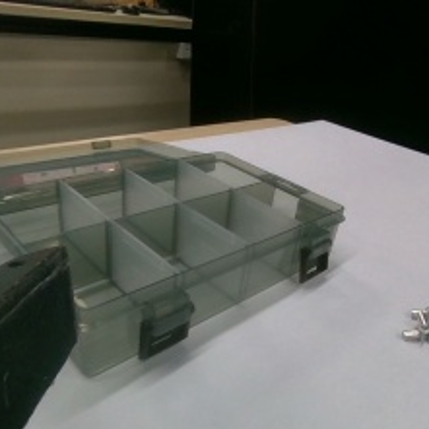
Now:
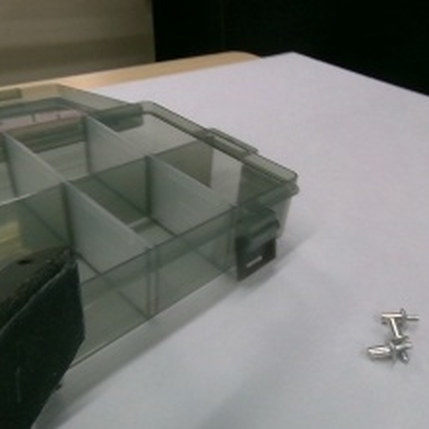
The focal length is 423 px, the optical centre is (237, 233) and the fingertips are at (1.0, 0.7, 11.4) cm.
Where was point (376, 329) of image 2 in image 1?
[407, 321]
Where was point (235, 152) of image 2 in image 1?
[293, 191]
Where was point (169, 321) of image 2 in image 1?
[252, 306]
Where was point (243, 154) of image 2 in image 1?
[299, 192]
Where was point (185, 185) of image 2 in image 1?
[260, 209]
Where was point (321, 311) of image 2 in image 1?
[364, 307]
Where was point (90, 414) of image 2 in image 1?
[204, 359]
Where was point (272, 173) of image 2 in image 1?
[323, 206]
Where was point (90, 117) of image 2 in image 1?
[182, 160]
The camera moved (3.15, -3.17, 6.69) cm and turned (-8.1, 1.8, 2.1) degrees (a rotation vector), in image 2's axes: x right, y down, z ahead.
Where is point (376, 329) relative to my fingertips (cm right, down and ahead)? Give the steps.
Same point in image 1: (407, 321)
Lens distortion: small
Without the rotation = (407, 321) rotated by (8.1, -1.8, -2.1) degrees = (391, 254)
Shift in y = 254 - 329 = -75 px
Pixels from centre = 254 - 233 = 21 px
Depth = (focal length × move down - pixels from centre × move ahead) / shift = (423 × (-3.17) - 21 × 6.69) / (-75) = (-1340.91 - 140.49) / (-75) = -1481.4 / (-75) = 19.8 cm
Right of the camera = (x - centre x) × depth / focal length = (376 - 237) × 19.8 / 423 = 6.5 cm
Down from the camera = (y - centre y) × depth / focal length = (329 - 233) × 19.8 / 423 = 4.5 cm
From the fingertips = (right, down, depth) - fingertips = (6.5, 4.5, 19.8) - (1.0, 0.7, 11.4) = (5.5, 3.8, 8.4) cm
Would closing now pinch that exact spot? no
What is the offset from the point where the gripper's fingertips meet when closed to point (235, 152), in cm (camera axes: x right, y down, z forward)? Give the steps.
Same point in image 1: (293, 191)
Lens distortion: small
Without the rotation = (293, 191) rotated by (8.1, -1.8, -2.1) degrees = (278, 128)
Shift in x = 278 - 235 = 43 px
Pixels from centre = 278 - 237 = 41 px
Depth = (focal length × move right - pixels from centre × move ahead) / shift = (423 × 3.15 - 41 × 6.69) / 43 = (1332.45 - 274.29) / 43 = 1058.16 / 43 = 24.6 cm
Right of the camera = (x - centre x) × depth / focal length = (235 - 237) × 24.6 / 423 = -0.1 cm
Down from the camera = (y - centre y) × depth / focal length = (152 - 233) × 24.6 / 423 = -4.7 cm
From the fingertips = (right, down, depth) - fingertips = (-0.1, -4.7, 24.6) - (1.0, 0.7, 11.4) = (-1.1, -5.4, 13.2) cm
Would closing now pinch that exact spot? no
